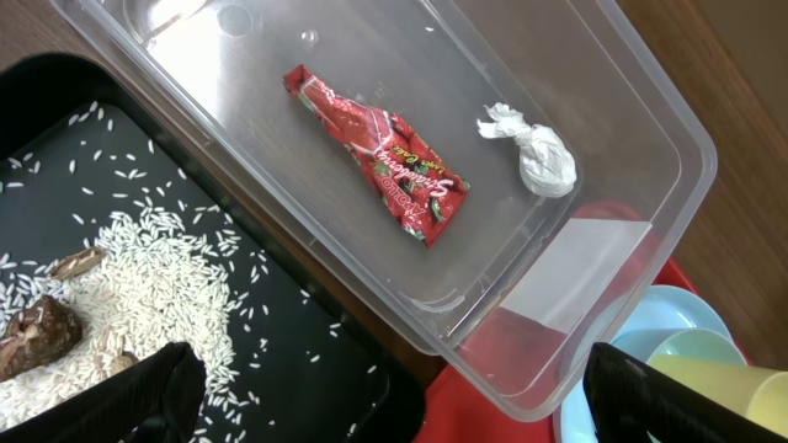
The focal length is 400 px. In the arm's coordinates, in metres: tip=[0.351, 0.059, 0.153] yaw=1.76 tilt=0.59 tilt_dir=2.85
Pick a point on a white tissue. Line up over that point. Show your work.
White tissue: pixel (548, 174)
Where the gripper would land: (314, 291)
Gap right in the image ≈ 0.154 m
Gap up in the image ≈ 0.079 m
Image right, in the arm's axes = (cos(yaw), sin(yaw)) = (cos(1.76), sin(1.76)) = (-0.188, 0.982)
Image up, in the arm's axes = (-sin(yaw), cos(yaw)) = (-0.982, -0.188)
Move = gap right × image right + gap up × image up = 0.154 × (-0.188, 0.982) + 0.079 × (-0.982, -0.188) = (-0.107, 0.136) m
Goal = tip + move = (0.351, 0.059) + (-0.107, 0.136) = (0.244, 0.195) m
Length of the move = √((-0.107)² + 0.136²) = 0.173 m
Lined up before moving (within 0.02 m)? 0.173 ≥ 0.02, so no
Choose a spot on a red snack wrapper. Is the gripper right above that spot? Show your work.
Red snack wrapper: pixel (420, 188)
Where the gripper would land: (314, 291)
Gap right in the image ≈ 0.065 m
Gap up in the image ≈ 0.066 m
Image right, in the arm's axes = (cos(yaw), sin(yaw)) = (cos(1.76), sin(1.76)) = (-0.188, 0.982)
Image up, in the arm's axes = (-sin(yaw), cos(yaw)) = (-0.982, -0.188)
Move = gap right × image right + gap up × image up = 0.065 × (-0.188, 0.982) + 0.066 × (-0.982, -0.188) = (-0.077, 0.051) m
Goal = tip + move = (0.351, 0.059) + (-0.077, 0.051) = (0.274, 0.110) m
Length of the move = √((-0.077)² + 0.051²) = 0.092 m
Lined up (within 0.02 m)? 0.092 ≥ 0.02, so no
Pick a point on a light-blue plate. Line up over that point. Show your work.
Light-blue plate: pixel (671, 309)
Where the gripper would land: (314, 291)
Gap right in the image ≈ 0.291 m
Gap up in the image ≈ -0.022 m
Image right, in the arm's axes = (cos(yaw), sin(yaw)) = (cos(1.76), sin(1.76)) = (-0.188, 0.982)
Image up, in the arm's axes = (-sin(yaw), cos(yaw)) = (-0.982, -0.188)
Move = gap right × image right + gap up × image up = 0.291 × (-0.188, 0.982) + (-0.022) × (-0.982, -0.188) = (-0.033, 0.290) m
Goal = tip + move = (0.351, 0.059) + (-0.033, 0.290) = (0.318, 0.349) m
Length of the move = √((-0.033)² + 0.290²) = 0.292 m
Lined up before moving (within 0.02 m)? 0.292 ≥ 0.02, so no
